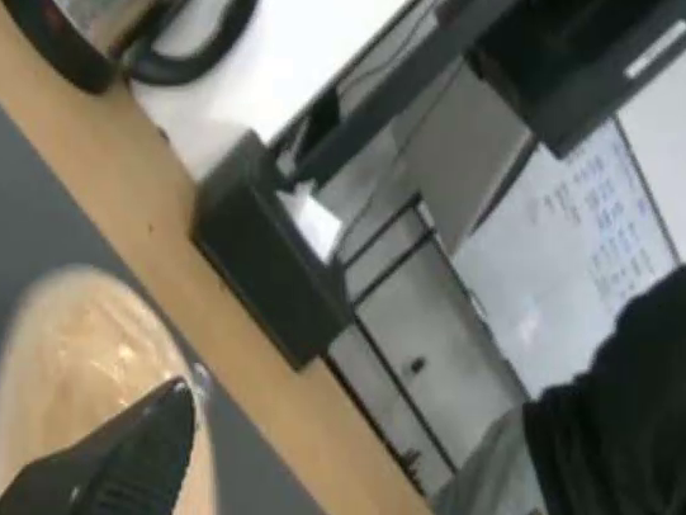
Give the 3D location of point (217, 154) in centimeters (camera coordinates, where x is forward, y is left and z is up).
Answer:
(82.9, 16.0, 9.8)

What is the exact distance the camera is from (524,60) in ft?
2.690

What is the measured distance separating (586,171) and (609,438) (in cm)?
174.9

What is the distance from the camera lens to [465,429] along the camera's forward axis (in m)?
3.175

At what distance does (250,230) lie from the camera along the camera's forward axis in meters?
0.740

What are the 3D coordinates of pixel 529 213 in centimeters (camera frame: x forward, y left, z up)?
(280.7, -86.9, 14.7)

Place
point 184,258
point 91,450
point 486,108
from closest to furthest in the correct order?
point 91,450
point 184,258
point 486,108

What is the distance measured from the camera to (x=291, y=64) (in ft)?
2.603

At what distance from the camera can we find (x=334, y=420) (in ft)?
2.787

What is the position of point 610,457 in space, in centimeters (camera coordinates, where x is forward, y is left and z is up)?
(118.0, -54.2, -30.3)

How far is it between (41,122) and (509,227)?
248.5cm

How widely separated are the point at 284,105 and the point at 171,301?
0.887 feet

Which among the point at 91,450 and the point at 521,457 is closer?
the point at 91,450

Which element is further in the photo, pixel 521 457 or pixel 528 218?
pixel 528 218

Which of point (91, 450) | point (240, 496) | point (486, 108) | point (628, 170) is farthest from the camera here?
point (628, 170)

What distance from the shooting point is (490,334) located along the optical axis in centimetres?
305.1

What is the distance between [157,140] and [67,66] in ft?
0.475

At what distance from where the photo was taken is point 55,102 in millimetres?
625

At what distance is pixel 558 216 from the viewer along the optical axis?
2797 millimetres

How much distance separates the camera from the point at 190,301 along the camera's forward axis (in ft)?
2.180

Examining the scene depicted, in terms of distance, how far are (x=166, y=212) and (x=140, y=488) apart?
0.642m

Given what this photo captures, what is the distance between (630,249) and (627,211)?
0.474ft

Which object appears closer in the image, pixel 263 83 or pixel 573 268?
pixel 263 83
